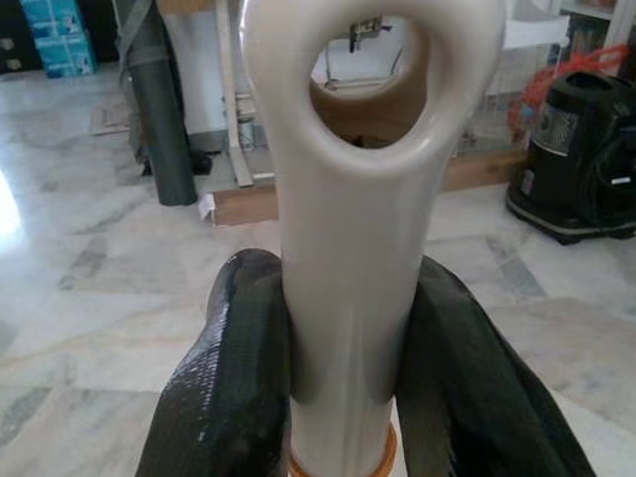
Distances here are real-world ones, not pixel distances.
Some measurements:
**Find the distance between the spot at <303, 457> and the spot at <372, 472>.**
0.6 inches

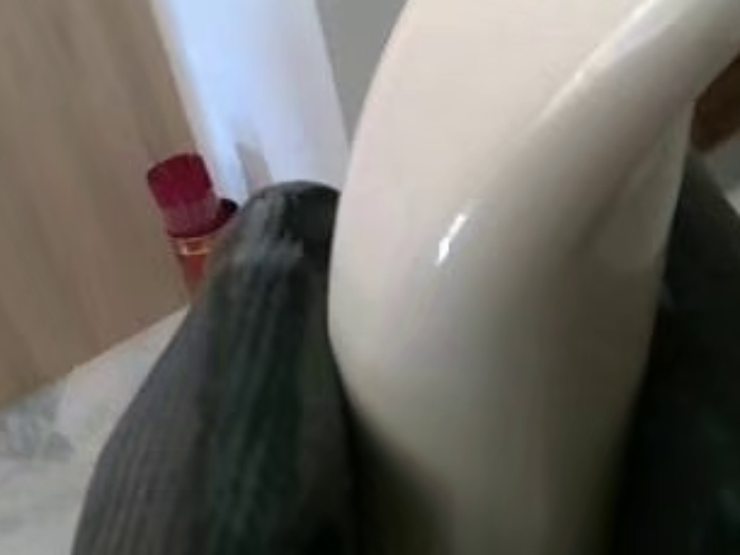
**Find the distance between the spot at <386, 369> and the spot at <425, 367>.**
0.1 inches

